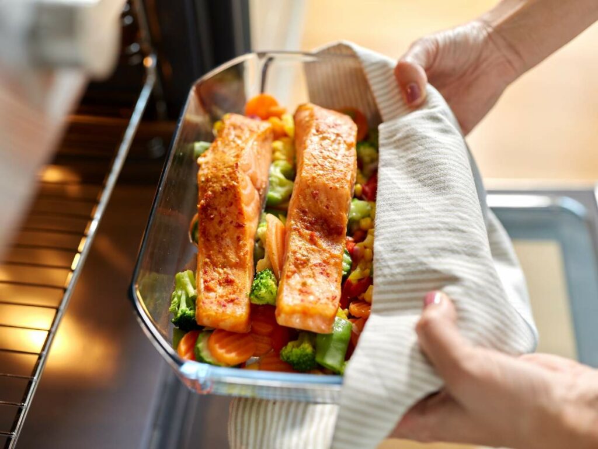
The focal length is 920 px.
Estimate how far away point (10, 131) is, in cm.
75.1
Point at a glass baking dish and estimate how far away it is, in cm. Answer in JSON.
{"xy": [183, 200], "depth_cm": 71.5}
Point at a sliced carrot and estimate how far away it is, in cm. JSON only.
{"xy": [275, 243], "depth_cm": 67.2}
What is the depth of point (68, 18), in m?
0.77
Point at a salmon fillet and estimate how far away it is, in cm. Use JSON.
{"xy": [317, 218], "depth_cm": 66.9}
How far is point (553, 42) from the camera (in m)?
0.85
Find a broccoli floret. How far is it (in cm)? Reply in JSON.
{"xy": [184, 301], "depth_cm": 65.1}
